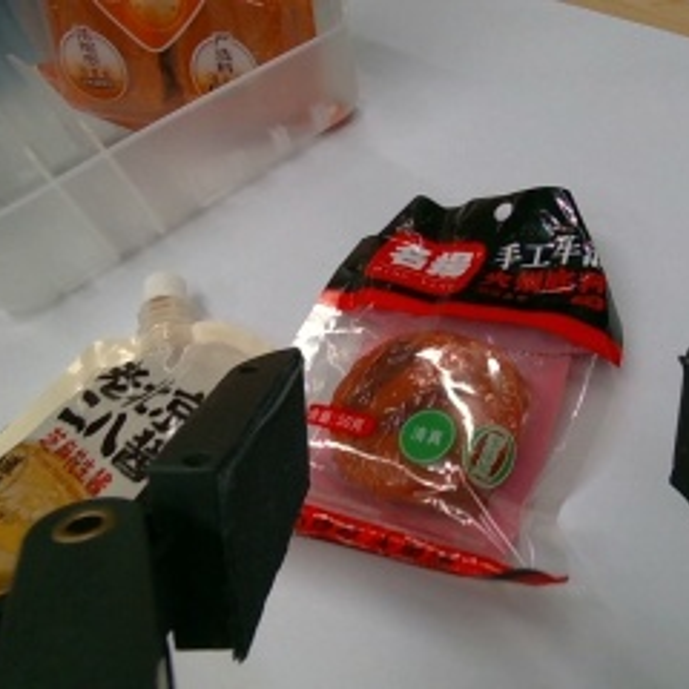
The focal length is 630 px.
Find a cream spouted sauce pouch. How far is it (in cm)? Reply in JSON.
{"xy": [47, 460], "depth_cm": 21.5}
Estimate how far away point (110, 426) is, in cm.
21.3
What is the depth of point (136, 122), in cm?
33.5
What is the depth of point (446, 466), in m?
0.18
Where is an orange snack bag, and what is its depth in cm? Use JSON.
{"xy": [185, 47], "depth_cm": 31.3}
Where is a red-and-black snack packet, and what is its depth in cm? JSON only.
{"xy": [455, 388], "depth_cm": 19.0}
